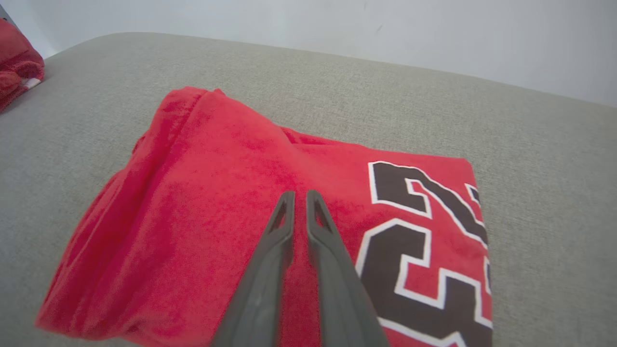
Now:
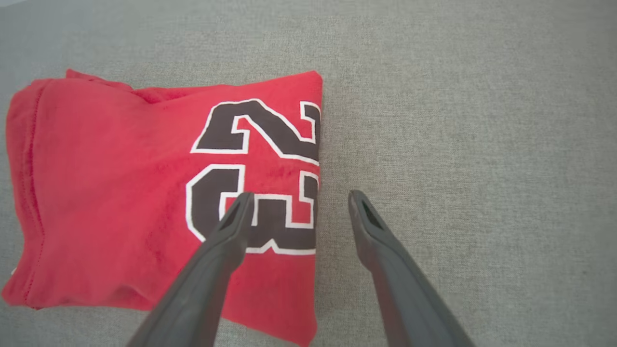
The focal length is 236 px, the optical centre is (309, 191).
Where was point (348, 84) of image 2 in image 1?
[481, 178]
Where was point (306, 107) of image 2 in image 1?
[472, 190]
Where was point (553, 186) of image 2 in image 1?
out of view
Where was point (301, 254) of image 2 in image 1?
out of view
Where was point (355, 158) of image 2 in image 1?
[496, 256]
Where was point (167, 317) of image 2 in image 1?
on the gripper
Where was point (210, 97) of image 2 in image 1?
[360, 153]
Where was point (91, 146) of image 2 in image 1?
[232, 163]
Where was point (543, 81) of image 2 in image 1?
out of view
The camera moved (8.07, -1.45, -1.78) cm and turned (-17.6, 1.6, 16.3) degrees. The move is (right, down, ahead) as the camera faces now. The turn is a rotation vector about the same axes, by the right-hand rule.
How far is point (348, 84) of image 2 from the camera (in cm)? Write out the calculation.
Same point in image 1: (481, 178)
Lens distortion: small
Without the rotation = (481, 178) rotated by (17.6, -1.6, -16.3) degrees = (466, 51)
Shift in x = 466 - 348 = 118 px
Pixels from centre = 466 - 309 = 157 px
Depth = (focal length · move right - pixels from centre · move ahead) / shift = (236 · 8.07 - 157 · (-1.78)) / 118 = (1904.52 - (-279.46)) / 118 = 2183.98 / 118 = 18.5 cm
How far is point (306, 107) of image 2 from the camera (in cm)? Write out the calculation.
Same point in image 1: (472, 190)
Lens distortion: small
Without the rotation = (472, 190) rotated by (17.6, -1.6, -16.3) degrees = (457, 68)
Shift in x = 457 - 306 = 151 px
Pixels from centre = 457 - 309 = 148 px
Depth = (focal length · move right - pixels from centre · move ahead) / shift = (236 · 8.07 - 148 · (-1.78)) / 151 = (1904.52 - (-263.44)) / 151 = 2167.96 / 151 = 14.4 cm
